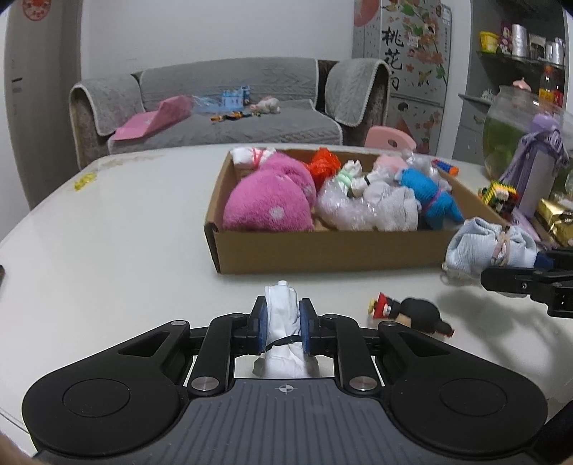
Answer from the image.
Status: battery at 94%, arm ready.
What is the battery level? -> The battery is at 94%.
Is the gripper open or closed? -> Mostly closed, around something white
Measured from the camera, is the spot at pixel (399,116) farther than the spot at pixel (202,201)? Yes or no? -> yes
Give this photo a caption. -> A black gripper reaches over a white table towards a box of colourful soft toys, with a grey sofa behind.
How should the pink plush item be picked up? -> Grip it gently around its middle and lift it straight up so it doesn't snag on its neighbours.
